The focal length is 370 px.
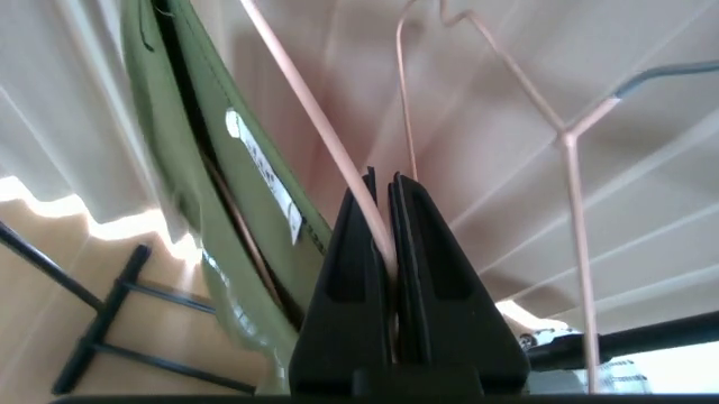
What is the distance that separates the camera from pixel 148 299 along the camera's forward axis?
0.916m

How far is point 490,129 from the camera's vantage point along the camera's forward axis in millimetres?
524

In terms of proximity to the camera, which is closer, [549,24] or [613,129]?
[549,24]

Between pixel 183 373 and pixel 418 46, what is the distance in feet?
2.963

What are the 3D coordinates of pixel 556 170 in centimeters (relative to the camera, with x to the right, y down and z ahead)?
(31.5, -5.5, 58.7)

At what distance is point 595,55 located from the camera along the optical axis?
15.84 inches

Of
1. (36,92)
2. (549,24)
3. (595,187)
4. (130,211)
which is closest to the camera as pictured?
(549,24)

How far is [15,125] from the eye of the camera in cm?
57.1

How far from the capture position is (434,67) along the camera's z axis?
0.438 m

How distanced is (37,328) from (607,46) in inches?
46.86

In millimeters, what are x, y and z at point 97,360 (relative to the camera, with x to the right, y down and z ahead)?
(-612, 362, 832)

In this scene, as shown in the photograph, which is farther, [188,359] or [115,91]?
[188,359]

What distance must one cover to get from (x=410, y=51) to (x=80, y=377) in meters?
0.977

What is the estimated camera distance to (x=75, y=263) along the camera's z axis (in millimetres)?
896

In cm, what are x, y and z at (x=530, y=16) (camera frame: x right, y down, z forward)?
(17.2, -19.1, 36.8)

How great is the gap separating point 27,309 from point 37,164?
38.6cm

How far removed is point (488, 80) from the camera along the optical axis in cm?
44.6

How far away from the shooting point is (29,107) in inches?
20.63

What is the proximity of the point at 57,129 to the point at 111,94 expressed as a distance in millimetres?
137

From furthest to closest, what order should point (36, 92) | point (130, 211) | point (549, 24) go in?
point (130, 211) > point (36, 92) > point (549, 24)

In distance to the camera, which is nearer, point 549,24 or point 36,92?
point 549,24

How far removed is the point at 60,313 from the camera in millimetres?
846

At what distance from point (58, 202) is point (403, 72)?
0.916 meters
